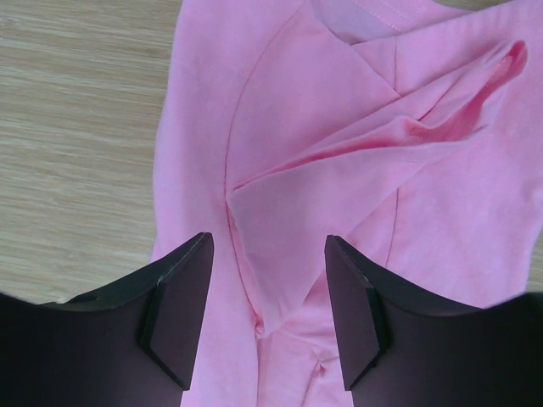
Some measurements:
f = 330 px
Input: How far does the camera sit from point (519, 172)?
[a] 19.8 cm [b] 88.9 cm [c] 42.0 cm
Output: [a] 19.8 cm
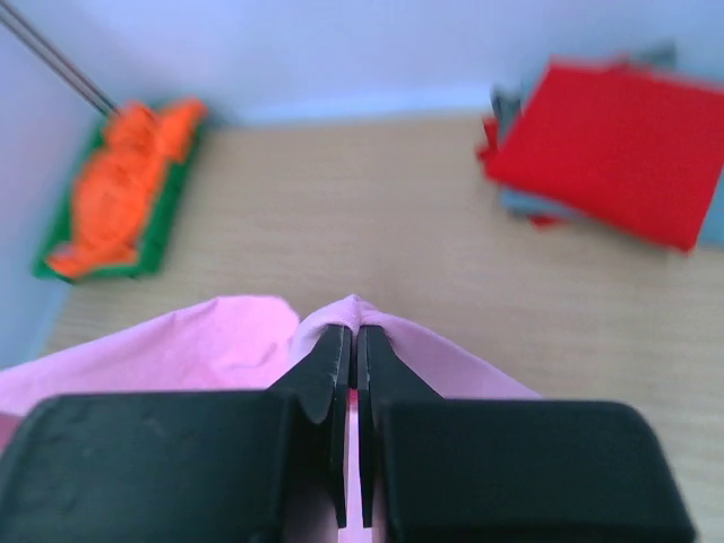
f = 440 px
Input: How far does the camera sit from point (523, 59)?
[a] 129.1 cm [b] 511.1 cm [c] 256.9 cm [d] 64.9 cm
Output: [d] 64.9 cm
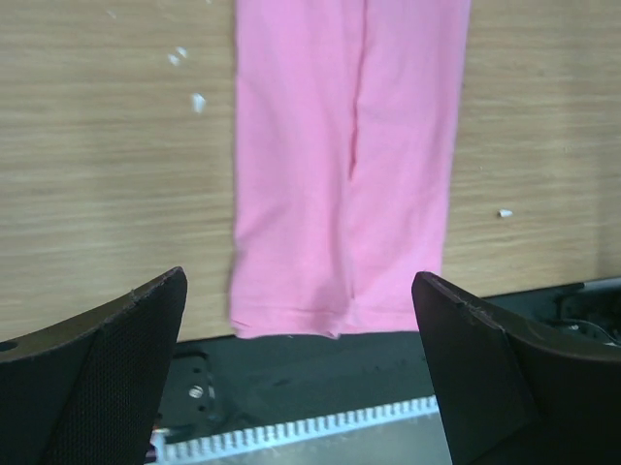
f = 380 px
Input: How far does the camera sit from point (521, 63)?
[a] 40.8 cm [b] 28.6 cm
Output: [a] 40.8 cm
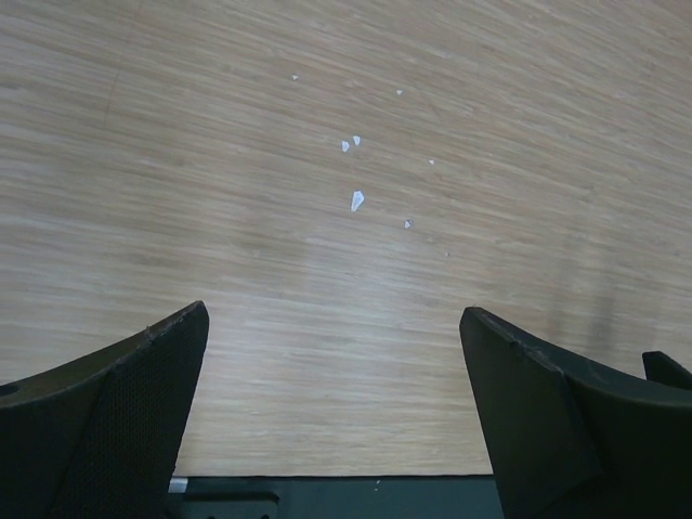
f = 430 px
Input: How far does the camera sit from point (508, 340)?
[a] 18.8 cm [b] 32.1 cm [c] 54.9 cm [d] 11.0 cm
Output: [d] 11.0 cm
